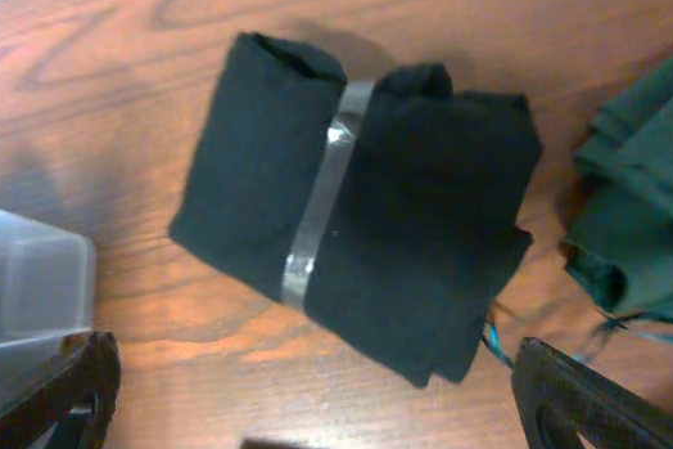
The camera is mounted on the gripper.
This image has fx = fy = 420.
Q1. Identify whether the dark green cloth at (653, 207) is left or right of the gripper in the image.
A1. right

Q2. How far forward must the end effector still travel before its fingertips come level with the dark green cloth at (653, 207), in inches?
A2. 2.9

